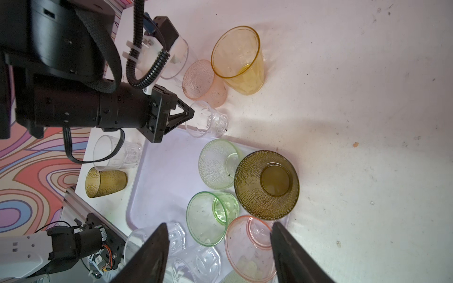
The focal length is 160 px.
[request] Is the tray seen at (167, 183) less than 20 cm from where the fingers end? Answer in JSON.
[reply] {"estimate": false}
